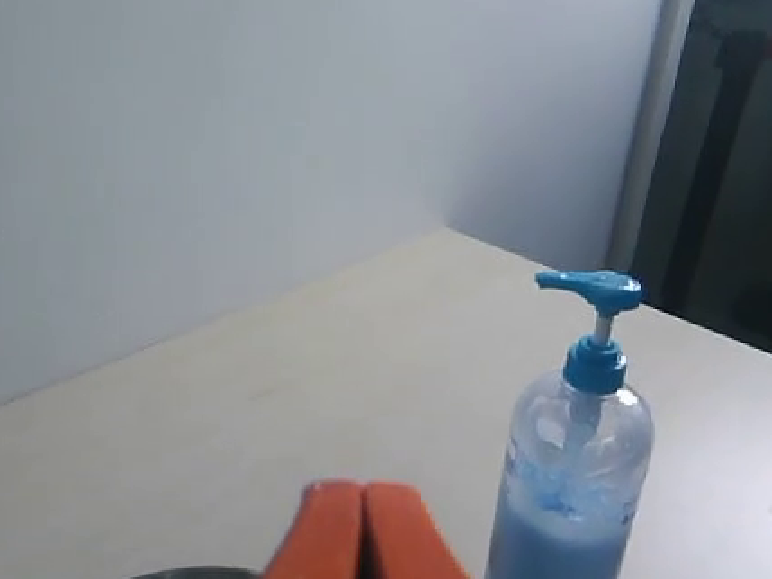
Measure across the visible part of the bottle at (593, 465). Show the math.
Actual span ~ 8.2 cm
Endpoints: (508, 450), (644, 474)
Span in pixels = sqrt((644 - 508)**2 + (474 - 450)**2) = 138 px
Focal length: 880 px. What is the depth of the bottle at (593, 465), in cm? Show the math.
Distance from the camera = focal length * actual span / span in pixels = 880 * 8.2 / 138 = 52.3 cm
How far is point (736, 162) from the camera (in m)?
2.368
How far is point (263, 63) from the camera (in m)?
0.866
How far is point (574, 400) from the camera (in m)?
0.530
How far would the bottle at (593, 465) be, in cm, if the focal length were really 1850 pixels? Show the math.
Distance from the camera = focal length * actual span / span in pixels = 1850 * 8.2 / 138 = 109.9 cm
